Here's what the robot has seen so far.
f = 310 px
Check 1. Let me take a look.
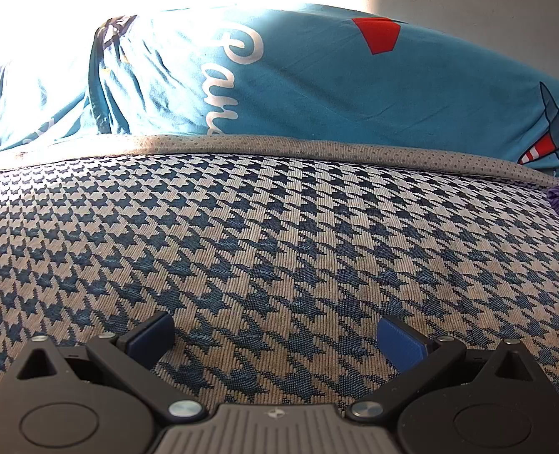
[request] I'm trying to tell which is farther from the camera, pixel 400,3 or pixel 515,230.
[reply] pixel 400,3
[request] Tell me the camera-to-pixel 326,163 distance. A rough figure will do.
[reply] about 30 cm
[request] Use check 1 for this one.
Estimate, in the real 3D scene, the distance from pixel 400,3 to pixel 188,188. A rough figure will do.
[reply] about 39 cm
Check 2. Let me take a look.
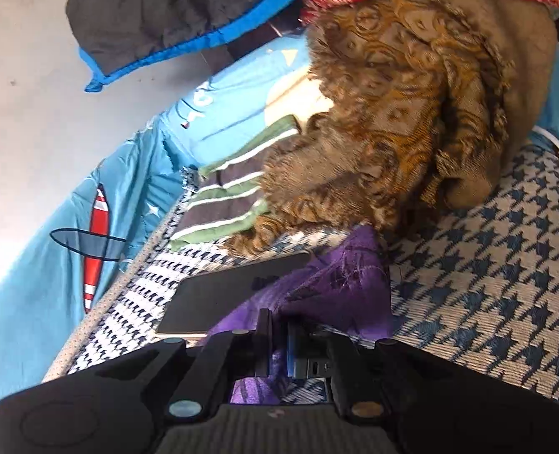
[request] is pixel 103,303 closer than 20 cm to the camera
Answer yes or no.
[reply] no
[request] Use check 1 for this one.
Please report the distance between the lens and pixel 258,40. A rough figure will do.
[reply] about 30 cm
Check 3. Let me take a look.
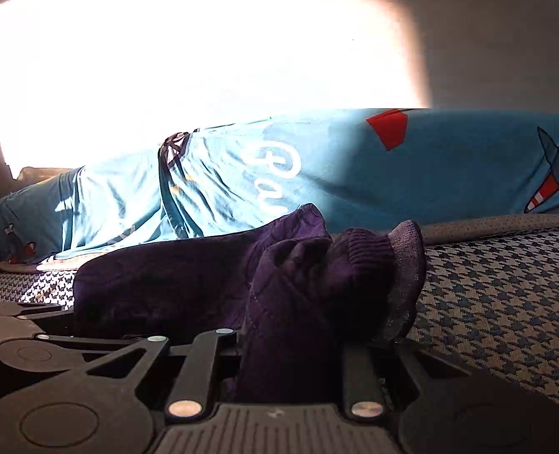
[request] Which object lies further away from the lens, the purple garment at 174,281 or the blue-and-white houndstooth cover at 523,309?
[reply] the blue-and-white houndstooth cover
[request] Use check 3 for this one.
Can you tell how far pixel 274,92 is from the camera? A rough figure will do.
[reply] about 48 cm
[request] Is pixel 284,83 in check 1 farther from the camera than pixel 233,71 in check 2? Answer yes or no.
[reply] no
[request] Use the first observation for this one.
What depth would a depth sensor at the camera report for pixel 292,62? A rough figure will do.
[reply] about 31 cm
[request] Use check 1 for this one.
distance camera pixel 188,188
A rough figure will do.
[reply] about 25 cm
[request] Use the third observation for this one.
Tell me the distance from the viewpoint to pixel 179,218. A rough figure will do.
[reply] about 47 cm
